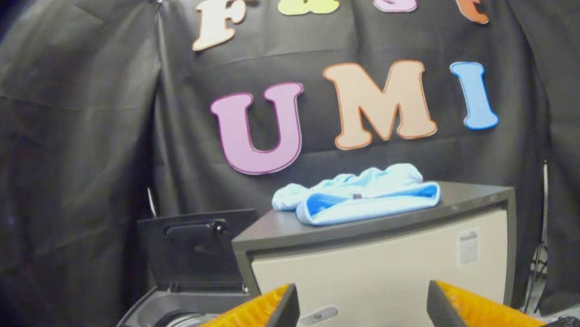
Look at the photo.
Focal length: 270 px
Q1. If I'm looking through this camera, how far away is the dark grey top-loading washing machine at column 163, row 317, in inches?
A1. 21.8

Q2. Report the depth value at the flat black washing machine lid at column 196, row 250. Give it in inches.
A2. 24.5

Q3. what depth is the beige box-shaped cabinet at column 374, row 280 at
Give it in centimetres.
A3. 26.6

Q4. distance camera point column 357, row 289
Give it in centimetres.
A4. 26.7

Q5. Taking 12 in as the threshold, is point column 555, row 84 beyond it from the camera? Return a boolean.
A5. True

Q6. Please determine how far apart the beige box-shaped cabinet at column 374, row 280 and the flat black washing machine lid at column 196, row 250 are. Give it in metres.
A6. 0.501

